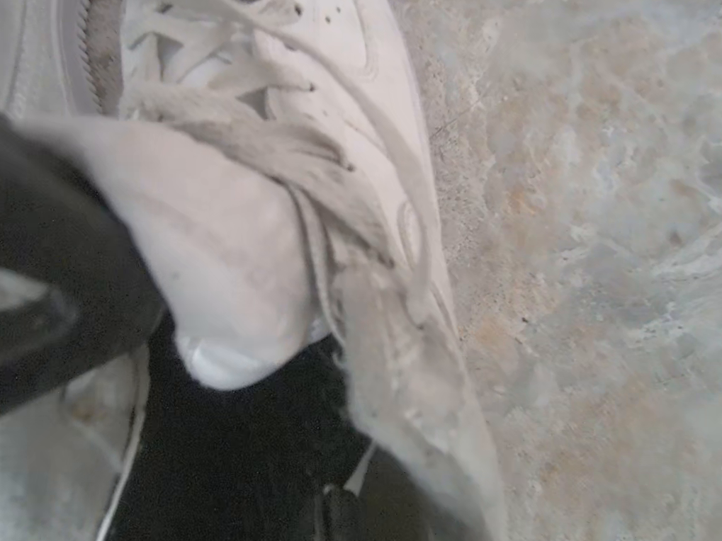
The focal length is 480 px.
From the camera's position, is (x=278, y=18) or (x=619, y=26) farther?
(x=619, y=26)

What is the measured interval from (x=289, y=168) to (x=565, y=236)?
0.447 ft

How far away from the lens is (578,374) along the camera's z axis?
7.19 inches

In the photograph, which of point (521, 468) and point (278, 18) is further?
point (521, 468)

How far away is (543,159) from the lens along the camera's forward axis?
190 mm

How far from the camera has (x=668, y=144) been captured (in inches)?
7.45

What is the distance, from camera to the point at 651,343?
7.19 inches

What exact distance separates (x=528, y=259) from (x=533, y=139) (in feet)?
0.146

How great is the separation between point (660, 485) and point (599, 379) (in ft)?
0.122

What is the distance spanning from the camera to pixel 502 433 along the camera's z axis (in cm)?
18.2

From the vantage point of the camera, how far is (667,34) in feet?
0.633

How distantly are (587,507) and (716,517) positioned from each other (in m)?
0.041

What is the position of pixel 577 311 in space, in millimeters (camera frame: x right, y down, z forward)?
(79, 14, 185)

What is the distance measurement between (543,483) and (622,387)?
4.3 centimetres

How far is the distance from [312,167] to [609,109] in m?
0.154

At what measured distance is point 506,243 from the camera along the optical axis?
188mm

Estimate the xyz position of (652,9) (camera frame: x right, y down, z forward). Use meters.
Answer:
(0.114, -0.097, 0.194)

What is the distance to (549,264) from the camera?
18.7 cm

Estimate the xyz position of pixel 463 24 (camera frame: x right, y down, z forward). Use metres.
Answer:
(0.041, -0.095, 0.196)

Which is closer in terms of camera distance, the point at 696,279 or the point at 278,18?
the point at 278,18

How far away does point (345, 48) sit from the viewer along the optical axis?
0.437 ft
